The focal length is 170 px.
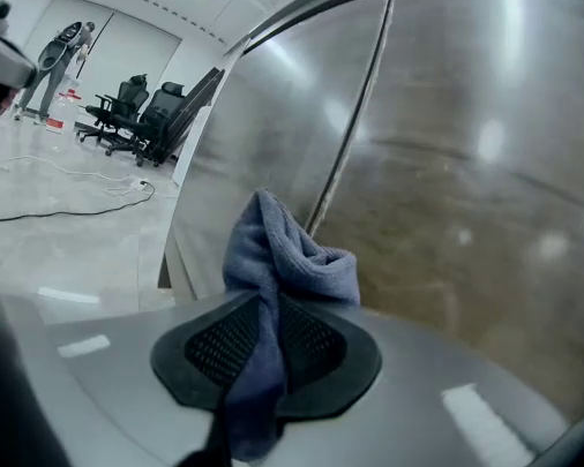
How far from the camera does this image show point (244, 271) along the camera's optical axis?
109mm

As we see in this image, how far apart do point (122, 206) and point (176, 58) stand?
11.729ft

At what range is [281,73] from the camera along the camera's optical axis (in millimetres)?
161

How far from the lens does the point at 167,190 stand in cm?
113.9

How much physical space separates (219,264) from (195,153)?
287mm

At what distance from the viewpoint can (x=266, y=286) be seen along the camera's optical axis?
0.107 metres

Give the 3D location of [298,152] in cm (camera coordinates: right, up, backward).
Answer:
(0.6, 6.5, -13.1)

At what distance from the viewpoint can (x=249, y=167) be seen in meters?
0.174

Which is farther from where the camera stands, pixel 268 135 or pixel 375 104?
pixel 268 135

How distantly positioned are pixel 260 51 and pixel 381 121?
12.33 inches

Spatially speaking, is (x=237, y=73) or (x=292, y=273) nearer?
(x=292, y=273)

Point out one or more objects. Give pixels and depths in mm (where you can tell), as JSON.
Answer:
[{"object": "cloth", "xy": [285, 255], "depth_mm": 102}, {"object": "door", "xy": [476, 203]}]

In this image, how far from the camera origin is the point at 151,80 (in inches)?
71.03

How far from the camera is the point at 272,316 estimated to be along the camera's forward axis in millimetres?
106

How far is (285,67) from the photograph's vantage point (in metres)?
0.156

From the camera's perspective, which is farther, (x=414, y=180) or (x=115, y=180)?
(x=115, y=180)

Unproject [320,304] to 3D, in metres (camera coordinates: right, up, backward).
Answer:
(0.015, -0.039, -0.093)

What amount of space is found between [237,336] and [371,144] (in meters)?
0.132
